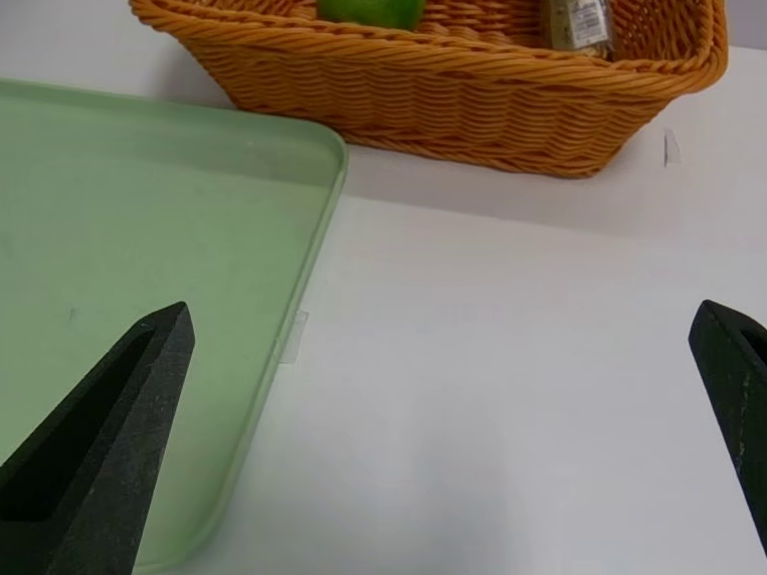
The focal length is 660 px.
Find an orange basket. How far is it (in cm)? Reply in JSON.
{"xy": [451, 91], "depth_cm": 33.1}
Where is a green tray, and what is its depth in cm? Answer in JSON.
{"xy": [76, 207], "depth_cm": 36.0}
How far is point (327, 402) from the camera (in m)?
0.292
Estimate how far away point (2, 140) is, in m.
0.393
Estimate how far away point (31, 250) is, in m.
0.341
